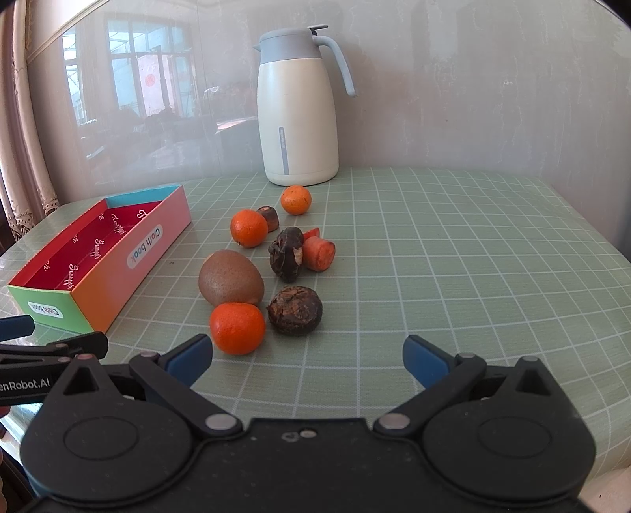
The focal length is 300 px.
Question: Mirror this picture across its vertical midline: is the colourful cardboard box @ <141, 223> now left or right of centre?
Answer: right

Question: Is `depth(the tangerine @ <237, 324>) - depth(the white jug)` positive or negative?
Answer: negative

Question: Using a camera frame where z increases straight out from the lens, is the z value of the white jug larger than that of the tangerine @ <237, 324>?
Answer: yes

